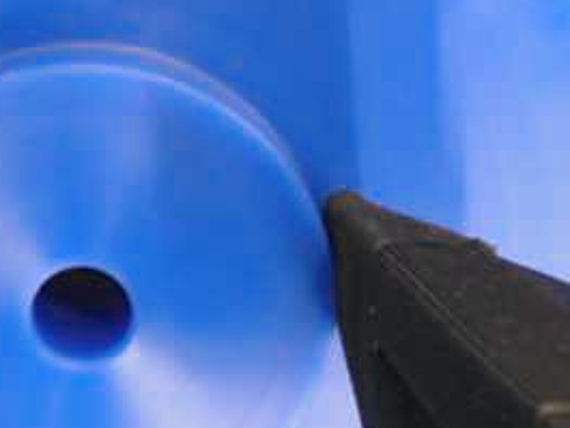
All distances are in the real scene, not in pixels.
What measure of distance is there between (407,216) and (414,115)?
0.051 ft

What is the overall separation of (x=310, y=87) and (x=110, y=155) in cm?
2.6

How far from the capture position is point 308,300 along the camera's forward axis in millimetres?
159

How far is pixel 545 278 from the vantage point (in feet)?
0.435

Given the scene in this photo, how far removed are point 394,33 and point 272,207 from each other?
25 mm

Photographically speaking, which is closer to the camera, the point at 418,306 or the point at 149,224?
the point at 418,306

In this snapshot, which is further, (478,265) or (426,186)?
(426,186)

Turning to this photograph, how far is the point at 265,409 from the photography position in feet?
0.535

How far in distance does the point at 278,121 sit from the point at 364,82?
0.036 feet

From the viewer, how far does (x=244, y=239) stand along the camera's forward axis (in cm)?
15.5

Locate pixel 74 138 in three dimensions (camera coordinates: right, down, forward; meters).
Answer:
(-0.023, -0.008, 0.148)

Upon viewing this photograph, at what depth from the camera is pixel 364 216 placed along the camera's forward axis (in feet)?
0.506

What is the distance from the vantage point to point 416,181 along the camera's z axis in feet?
0.550

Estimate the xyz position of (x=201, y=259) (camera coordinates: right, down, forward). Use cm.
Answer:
(-0.9, 0.5, 15.5)

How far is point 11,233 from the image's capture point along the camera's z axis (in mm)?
151

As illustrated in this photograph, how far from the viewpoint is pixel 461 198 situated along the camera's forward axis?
0.169 metres

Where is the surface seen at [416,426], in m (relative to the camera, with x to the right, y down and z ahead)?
(0.013, 0.021, 0.142)

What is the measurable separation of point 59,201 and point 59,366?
21 millimetres

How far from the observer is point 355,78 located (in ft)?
0.531
